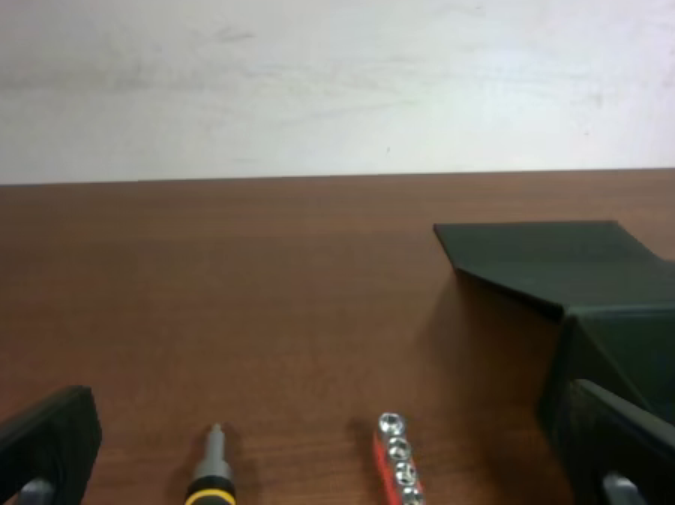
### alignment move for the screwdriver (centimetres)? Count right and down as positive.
[-6.0, +14.5]

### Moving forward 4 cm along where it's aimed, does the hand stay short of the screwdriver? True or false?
True.

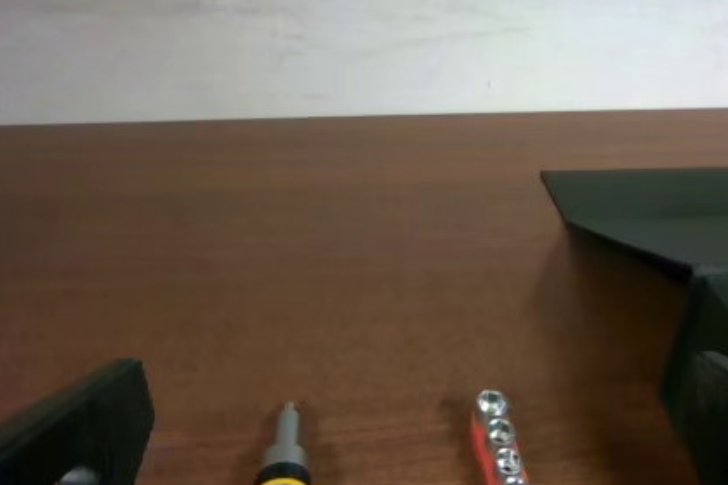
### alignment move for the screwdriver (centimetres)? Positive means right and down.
[-5.9, +14.3]

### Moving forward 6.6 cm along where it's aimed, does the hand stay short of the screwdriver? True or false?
True.

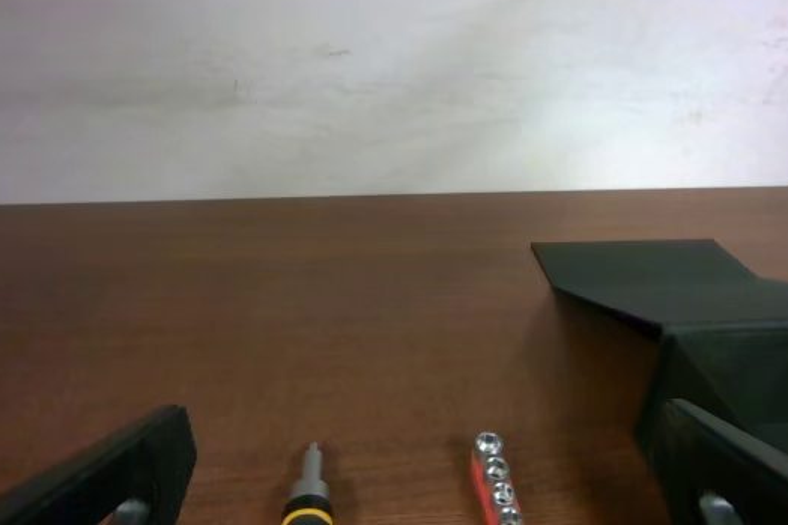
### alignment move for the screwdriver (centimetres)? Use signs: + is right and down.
[-5.9, +14.5]

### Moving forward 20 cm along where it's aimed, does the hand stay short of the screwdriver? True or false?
False.

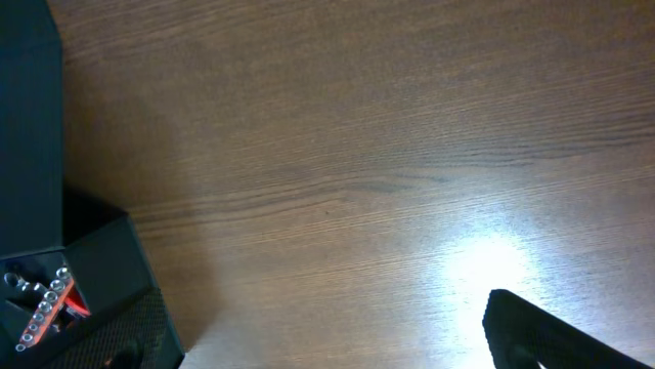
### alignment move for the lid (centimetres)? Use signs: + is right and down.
[-25.9, -6.1]

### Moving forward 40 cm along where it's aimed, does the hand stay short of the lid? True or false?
False.

